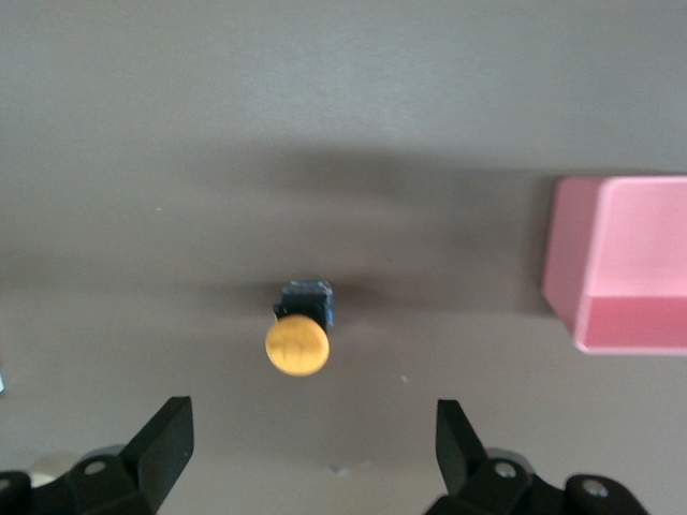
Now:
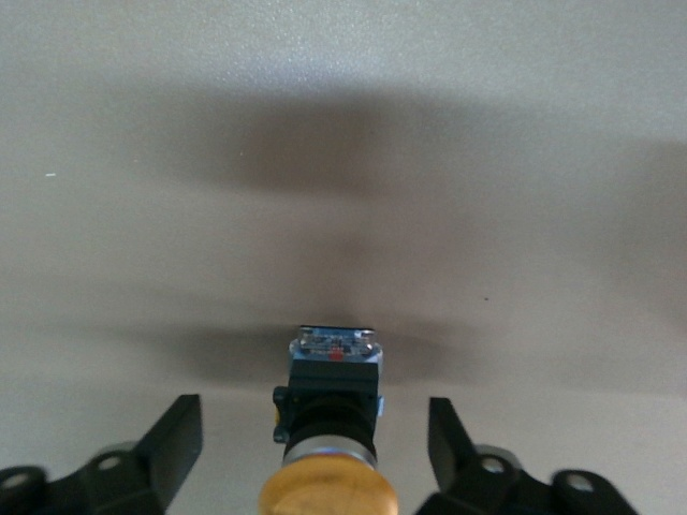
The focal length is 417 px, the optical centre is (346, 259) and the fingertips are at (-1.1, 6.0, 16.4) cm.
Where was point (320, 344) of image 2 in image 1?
[299, 288]
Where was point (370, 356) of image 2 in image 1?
[325, 292]
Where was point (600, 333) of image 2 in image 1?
[460, 277]
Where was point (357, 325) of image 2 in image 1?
[320, 278]
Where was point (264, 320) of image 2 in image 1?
[268, 277]
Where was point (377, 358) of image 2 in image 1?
[328, 293]
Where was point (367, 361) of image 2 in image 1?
[323, 293]
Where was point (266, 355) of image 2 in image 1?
[269, 298]
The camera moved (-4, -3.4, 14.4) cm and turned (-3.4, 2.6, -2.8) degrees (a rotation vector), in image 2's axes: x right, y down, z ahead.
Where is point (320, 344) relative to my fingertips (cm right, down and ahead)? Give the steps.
In image 1: (299, 288)
Lens distortion: small
Corrected for the turn = (299, 288) rotated by (3.4, -2.6, 2.8) degrees = (279, 261)
Disparity in y = 261 - 344 = -83 px
Pixels from centre = 261 - 259 = 2 px
Depth = (focal length × move down - pixels from centre × move ahead) / disparity = (417 × (-3.4) - 2 × 14.4) / (-83) = (-1417.8 - 28.8) / (-83) = -1446.6 / (-83) = 17.4 cm
Right of the camera = (x - centre x) × depth / focal length = (320 - 346) × 17.4 / 417 = -1.1 cm
Down from the camera = (y - centre y) × depth / focal length = (344 - 259) × 17.4 / 417 = 3.5 cm
Offset = (right, down, depth) - fingertips = (-1.1, 3.5, 17.4) - (-1.1, 6.0, 16.4) = (0.0, -2.5, 1.0) cm
Between the fingers? no
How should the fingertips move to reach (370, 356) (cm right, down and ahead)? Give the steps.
In image 1: (325, 292)
Lens distortion: small
Corrected for the turn = (325, 292) rotated by (3.4, -2.6, 2.8) degrees = (305, 266)
Disparity in y = 266 - 356 = -90 px
Pixels from centre = 266 - 259 = 7 px
Depth = (focal length × move down - pixels from centre × move ahead) / disparity = (417 × (-3.4) - 7 × 14.4) / (-90) = (-1417.8 - 100.8) / (-90) = -1518.6 / (-90) = 16.9 cm
Right of the camera = (x - centre x) × depth / focal length = (370 - 346) × 16.9 / 417 = 1.0 cm
Down from the camera = (y - centre y) × depth / focal length = (356 - 259) × 16.9 / 417 = 3.9 cm
Offset = (right, down, depth) - fingertips = (1.0, 3.9, 16.9) - (-1.1, 6.0, 16.4) = (2.1, -2.1, 0.5) cm
Between the fingers? no
